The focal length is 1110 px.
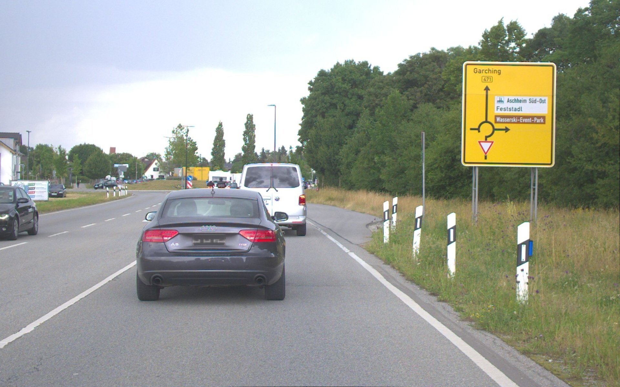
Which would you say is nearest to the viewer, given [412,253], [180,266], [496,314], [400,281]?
[496,314]

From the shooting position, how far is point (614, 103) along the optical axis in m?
41.4

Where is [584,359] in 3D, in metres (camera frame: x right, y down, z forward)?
(2.29, 1.39, 9.16)

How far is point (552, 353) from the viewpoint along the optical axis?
936cm

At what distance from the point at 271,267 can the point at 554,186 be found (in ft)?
117

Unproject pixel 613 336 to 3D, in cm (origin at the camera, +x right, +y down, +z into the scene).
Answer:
(289, 138, 1045)

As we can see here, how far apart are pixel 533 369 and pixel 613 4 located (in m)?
59.9

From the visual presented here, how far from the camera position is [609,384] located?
791 centimetres

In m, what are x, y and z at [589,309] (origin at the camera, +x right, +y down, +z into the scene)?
(3.31, 1.41, 13.00)

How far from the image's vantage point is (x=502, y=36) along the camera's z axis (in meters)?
77.7

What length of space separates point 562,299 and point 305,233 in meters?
16.7

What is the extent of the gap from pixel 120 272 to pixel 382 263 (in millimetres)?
4816

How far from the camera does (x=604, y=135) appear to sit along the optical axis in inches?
1555

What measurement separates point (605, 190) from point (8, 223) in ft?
72.0

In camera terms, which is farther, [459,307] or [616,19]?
[616,19]

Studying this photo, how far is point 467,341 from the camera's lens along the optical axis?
10354 millimetres

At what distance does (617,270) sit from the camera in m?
16.8

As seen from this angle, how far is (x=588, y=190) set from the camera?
41.3 m

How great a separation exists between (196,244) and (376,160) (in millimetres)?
64483

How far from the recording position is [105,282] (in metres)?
16.3

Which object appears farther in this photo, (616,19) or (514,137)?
(616,19)

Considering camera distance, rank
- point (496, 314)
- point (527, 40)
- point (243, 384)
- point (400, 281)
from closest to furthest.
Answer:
point (243, 384) → point (496, 314) → point (400, 281) → point (527, 40)

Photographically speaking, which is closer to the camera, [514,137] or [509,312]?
[509,312]
